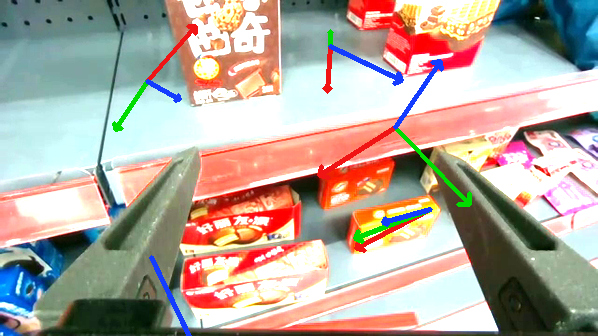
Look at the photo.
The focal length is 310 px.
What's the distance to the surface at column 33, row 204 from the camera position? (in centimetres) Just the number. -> 23
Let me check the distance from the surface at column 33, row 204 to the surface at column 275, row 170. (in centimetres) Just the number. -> 19
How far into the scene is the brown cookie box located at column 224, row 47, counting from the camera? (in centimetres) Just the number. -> 27
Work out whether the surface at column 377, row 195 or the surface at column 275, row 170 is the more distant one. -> surface at column 377, row 195
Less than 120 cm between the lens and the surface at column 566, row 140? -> yes
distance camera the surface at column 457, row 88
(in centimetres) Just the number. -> 34
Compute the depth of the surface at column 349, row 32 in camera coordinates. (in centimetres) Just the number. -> 45
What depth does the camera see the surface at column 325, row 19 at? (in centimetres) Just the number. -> 49
